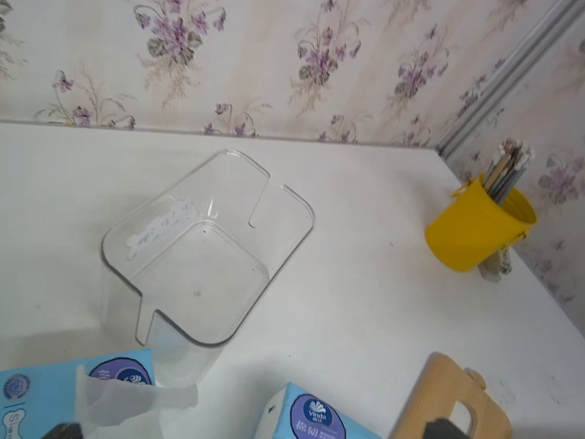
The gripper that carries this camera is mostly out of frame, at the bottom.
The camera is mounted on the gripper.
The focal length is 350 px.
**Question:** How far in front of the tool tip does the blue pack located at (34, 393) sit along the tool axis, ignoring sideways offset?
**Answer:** 9.7 cm.

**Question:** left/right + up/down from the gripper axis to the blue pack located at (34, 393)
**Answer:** Left by 14.0 cm, then down by 9.7 cm.

